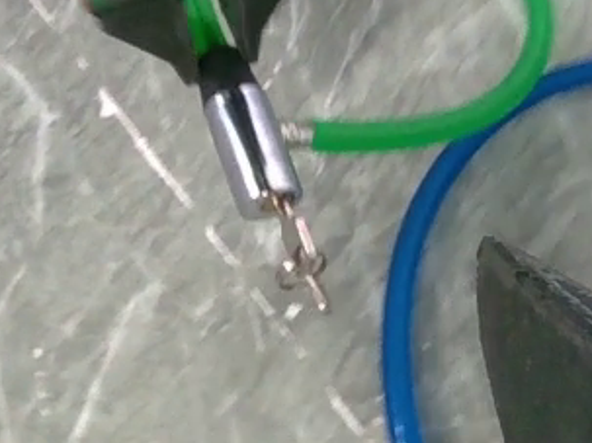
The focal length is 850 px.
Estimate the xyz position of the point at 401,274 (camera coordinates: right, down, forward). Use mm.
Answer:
(43, 21, 354)

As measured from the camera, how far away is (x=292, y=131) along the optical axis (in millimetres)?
403

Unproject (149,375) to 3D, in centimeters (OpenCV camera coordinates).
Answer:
(-6.7, 6.9, 38.4)

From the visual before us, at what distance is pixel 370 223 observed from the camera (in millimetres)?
382

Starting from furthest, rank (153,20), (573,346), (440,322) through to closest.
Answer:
(440,322)
(153,20)
(573,346)

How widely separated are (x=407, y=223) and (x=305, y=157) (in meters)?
0.067

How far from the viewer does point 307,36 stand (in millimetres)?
435

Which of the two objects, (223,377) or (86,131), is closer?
(223,377)

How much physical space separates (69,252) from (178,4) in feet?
0.753

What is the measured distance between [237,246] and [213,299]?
0.027 metres

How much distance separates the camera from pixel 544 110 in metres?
0.380

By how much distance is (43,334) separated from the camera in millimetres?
409

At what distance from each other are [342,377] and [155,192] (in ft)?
0.448

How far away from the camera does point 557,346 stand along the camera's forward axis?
11.0 centimetres

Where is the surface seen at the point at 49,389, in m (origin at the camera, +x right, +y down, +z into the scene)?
(-0.116, 0.078, 0.396)

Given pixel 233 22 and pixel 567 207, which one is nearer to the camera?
pixel 233 22

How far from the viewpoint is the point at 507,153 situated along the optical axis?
377 millimetres

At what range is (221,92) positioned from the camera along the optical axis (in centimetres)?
26.6

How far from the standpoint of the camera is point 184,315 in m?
0.391

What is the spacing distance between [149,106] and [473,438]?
0.769 ft

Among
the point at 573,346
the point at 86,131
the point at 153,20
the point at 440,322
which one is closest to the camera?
the point at 573,346

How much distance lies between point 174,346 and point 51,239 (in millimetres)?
96
